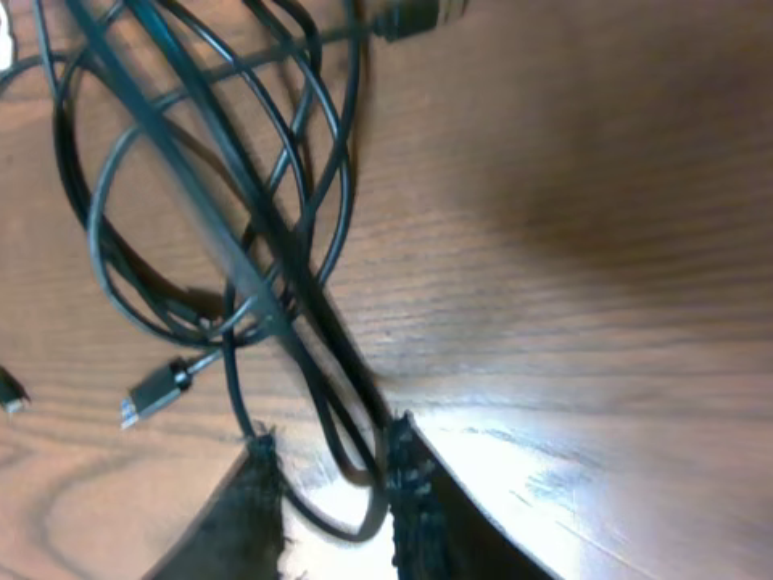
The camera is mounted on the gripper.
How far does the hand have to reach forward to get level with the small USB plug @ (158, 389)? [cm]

12.8 centimeters

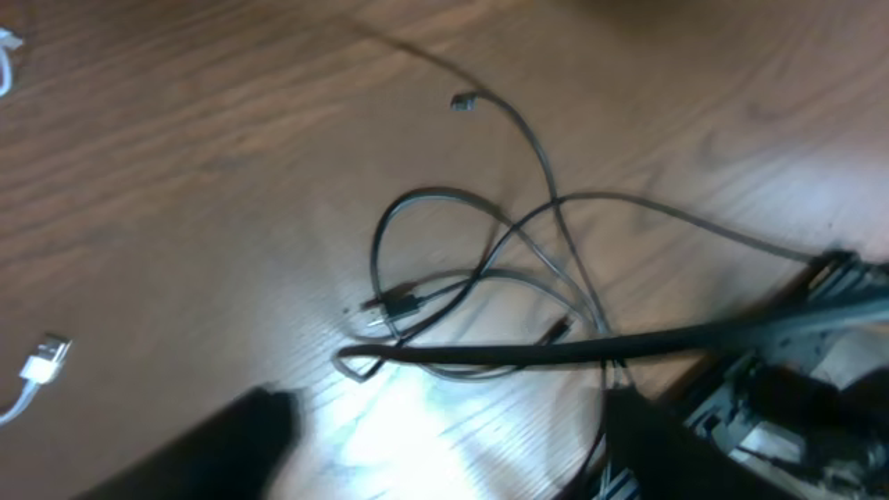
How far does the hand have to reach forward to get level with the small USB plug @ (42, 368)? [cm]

13.9 centimeters

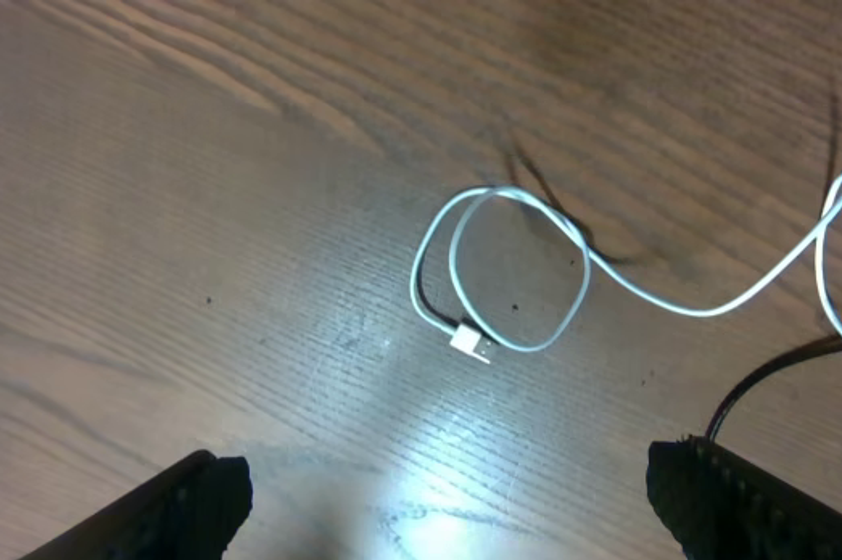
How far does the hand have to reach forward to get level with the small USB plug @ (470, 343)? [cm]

17.8 centimeters

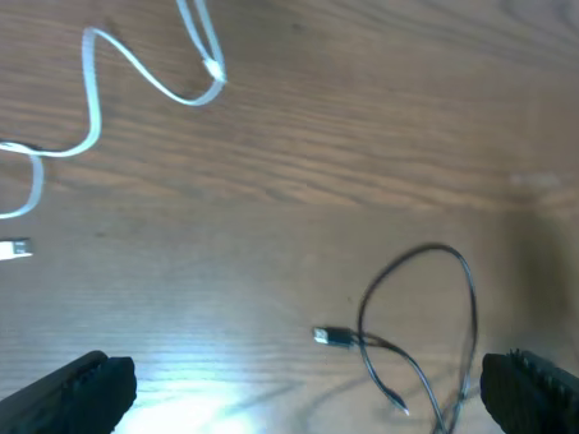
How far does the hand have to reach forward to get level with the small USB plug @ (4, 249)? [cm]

21.8 centimeters

